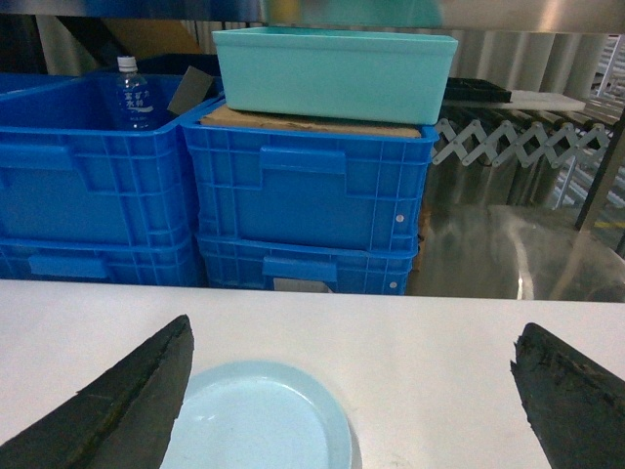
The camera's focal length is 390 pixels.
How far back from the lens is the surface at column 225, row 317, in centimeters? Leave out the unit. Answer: 48.4
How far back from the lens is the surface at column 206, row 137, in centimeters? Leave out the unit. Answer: 47.4
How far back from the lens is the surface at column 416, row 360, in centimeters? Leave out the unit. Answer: 43.5
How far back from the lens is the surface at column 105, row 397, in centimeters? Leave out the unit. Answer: 7.1
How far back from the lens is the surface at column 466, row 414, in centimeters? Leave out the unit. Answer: 37.4
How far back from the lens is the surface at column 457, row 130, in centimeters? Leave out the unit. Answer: 130.5
